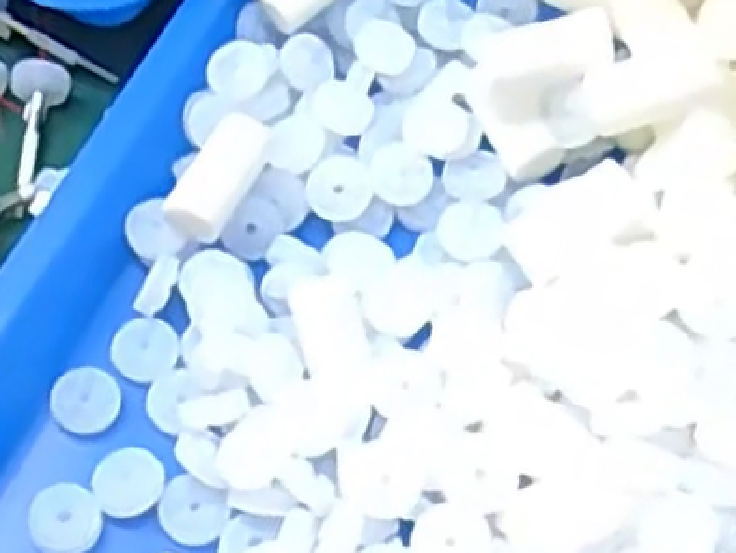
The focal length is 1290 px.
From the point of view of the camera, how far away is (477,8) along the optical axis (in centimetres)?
46.1

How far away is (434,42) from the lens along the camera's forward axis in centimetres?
45.8

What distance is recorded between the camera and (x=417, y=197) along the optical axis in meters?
0.43

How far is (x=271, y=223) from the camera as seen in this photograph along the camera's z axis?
0.42 metres

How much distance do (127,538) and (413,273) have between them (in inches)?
4.68

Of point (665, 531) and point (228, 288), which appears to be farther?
point (228, 288)

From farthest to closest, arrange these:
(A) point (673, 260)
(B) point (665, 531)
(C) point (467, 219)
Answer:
(C) point (467, 219), (A) point (673, 260), (B) point (665, 531)

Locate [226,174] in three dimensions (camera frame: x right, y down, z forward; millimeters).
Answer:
(-45, -33, 409)

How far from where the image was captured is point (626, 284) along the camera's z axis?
0.38 metres

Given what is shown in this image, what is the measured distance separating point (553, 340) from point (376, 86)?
0.430ft

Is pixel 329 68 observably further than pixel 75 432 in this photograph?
Yes

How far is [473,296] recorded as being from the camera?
0.40 metres

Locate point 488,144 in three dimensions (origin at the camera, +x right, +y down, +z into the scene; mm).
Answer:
(40, -45, 443)

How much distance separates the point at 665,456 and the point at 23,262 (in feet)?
0.64

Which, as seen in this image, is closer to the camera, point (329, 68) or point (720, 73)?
point (720, 73)

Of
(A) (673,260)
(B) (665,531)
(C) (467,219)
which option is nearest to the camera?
(B) (665,531)

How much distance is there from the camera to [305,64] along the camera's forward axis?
0.45m

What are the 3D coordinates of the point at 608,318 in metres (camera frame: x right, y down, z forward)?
(0.068, 0.012, 0.375)

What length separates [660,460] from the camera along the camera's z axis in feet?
1.15

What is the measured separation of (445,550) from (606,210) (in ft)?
0.39

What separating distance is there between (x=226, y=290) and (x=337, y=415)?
56 mm

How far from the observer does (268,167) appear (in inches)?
16.93

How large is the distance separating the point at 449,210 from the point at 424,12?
0.08m
